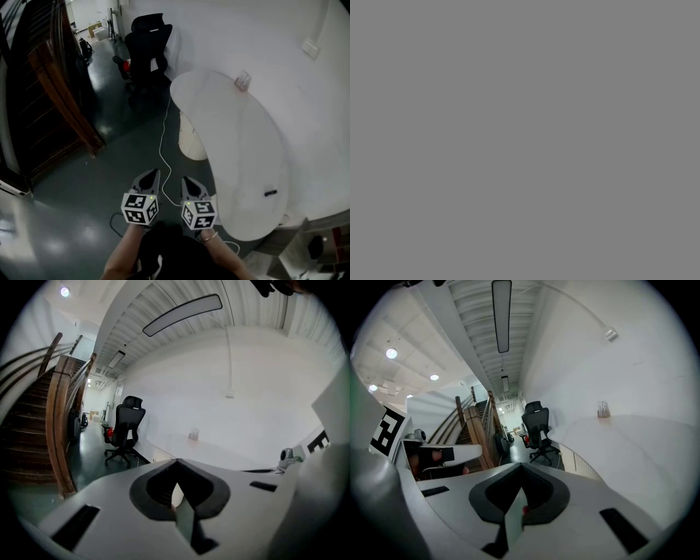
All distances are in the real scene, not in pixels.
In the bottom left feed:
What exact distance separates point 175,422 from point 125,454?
53.97 inches

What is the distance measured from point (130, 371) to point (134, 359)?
0.453m

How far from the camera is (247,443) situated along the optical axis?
2.169 ft

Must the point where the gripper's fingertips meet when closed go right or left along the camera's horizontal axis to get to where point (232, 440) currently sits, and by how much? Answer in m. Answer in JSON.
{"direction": "right", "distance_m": 0.579}

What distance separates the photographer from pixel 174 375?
1.299m

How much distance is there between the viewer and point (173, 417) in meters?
1.196

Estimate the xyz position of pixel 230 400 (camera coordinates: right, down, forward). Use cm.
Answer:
(59.4, -20.8, 80.4)

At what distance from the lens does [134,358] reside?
7.546 feet

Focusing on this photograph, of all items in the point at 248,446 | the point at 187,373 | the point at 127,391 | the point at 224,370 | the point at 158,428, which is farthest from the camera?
the point at 127,391

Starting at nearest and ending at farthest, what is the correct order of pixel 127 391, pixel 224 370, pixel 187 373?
pixel 224 370
pixel 187 373
pixel 127 391

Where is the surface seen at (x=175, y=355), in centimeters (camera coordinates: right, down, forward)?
(-1.6, -126.3, 136.4)

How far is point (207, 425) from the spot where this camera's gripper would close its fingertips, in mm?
881

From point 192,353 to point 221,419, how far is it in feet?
3.826

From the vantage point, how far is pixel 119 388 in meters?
2.928

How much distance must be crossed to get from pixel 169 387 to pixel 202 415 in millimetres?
756

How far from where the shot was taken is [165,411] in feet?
4.269

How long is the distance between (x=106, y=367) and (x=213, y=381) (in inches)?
169.05

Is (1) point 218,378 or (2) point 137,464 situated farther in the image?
(2) point 137,464

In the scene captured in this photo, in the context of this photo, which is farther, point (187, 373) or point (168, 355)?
point (168, 355)

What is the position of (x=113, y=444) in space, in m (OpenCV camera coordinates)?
(-0.975, 0.385, 1.090)

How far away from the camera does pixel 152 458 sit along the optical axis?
1348 mm

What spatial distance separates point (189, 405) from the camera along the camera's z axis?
1.081 metres

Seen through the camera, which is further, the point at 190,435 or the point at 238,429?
the point at 190,435

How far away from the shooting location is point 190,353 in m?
1.163

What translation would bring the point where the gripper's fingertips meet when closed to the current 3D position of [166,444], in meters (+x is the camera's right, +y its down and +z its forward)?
(-0.085, 0.145, 0.537)

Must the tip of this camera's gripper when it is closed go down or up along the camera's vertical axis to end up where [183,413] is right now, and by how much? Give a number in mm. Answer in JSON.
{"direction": "up", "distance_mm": 146}

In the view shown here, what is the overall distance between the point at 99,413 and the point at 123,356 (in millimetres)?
4066
